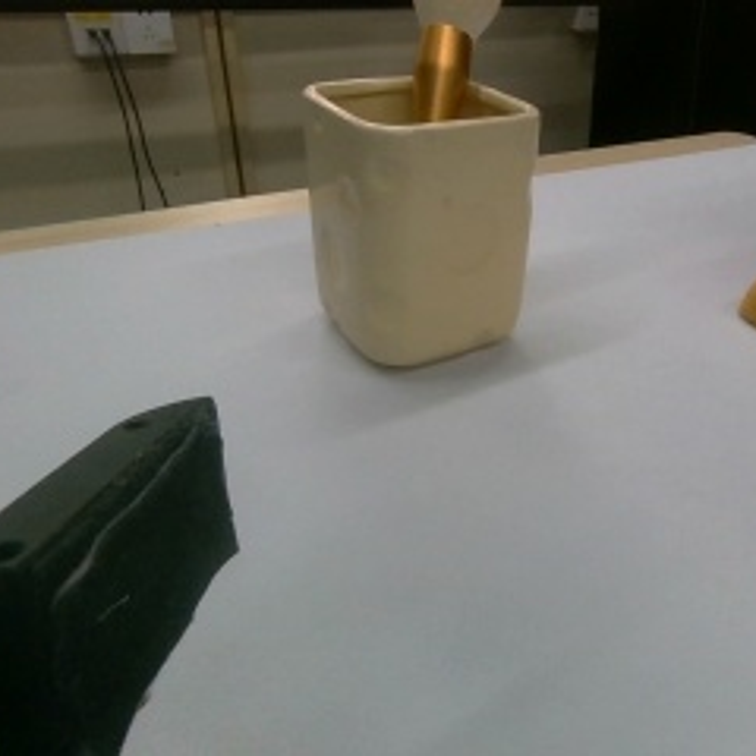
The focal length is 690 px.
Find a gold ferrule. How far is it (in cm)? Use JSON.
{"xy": [445, 42], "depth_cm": 29.4}
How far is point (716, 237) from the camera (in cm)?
46.0
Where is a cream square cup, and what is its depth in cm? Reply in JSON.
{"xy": [417, 184], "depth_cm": 25.6}
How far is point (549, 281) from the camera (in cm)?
39.3
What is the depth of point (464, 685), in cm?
18.7
